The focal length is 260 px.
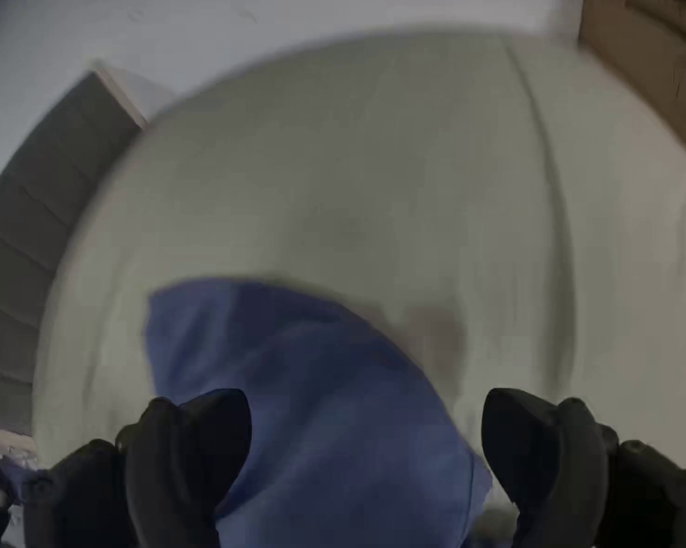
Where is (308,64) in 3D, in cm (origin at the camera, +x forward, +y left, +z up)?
(37.9, 7.1, 37.9)

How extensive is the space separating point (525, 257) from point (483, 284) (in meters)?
0.038

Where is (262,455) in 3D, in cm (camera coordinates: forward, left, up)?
(14.6, 5.7, -12.1)

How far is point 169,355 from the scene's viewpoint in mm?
197

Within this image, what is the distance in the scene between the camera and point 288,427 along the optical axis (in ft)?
0.498

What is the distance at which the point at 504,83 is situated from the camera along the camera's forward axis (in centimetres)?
22.9

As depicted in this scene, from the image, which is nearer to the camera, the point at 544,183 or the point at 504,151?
the point at 544,183

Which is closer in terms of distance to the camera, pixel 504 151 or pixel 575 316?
pixel 575 316

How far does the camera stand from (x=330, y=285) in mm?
178

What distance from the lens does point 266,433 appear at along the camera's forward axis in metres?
0.151

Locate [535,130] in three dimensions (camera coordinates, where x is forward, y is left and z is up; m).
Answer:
(0.186, -0.184, 0.143)

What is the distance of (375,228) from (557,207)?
14.3cm

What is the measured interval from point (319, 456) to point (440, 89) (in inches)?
14.53

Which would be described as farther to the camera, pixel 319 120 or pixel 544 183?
pixel 319 120

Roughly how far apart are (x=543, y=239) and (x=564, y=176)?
7.7 centimetres

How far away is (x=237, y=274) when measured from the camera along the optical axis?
206 millimetres

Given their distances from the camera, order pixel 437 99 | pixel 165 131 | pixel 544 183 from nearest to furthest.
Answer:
pixel 544 183 → pixel 437 99 → pixel 165 131

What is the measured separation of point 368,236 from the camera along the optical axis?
0.608ft

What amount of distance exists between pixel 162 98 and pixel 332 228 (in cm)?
104.0

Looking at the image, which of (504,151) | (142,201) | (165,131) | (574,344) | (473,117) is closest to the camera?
(574,344)

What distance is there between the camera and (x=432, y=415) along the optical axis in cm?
12.7

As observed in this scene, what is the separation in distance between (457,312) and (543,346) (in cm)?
5.8

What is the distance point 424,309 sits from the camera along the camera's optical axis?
15.3 centimetres
